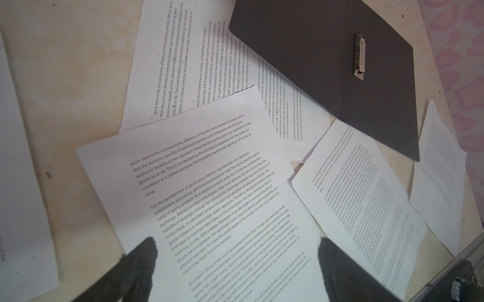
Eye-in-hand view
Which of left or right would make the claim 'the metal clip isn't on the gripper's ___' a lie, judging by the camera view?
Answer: right
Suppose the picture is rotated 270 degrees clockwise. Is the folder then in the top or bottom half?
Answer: top
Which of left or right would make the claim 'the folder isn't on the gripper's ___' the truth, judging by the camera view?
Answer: left
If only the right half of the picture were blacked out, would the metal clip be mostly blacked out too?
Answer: yes
